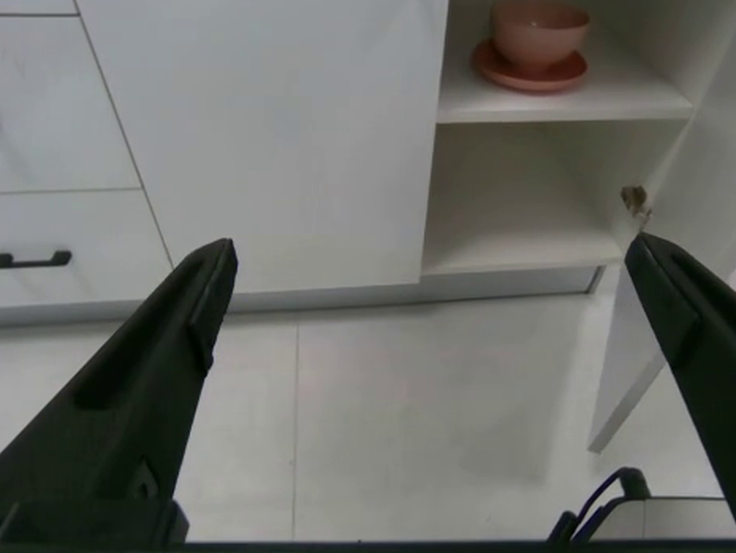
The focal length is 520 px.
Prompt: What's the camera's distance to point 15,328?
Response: 90.7 cm.

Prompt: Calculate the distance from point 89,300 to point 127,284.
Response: 7.3 cm.

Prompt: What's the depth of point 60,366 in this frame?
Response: 85.7 cm.

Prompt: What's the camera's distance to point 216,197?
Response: 70.5 cm.

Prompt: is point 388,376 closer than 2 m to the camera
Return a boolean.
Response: True

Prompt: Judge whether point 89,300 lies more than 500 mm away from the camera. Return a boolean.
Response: True

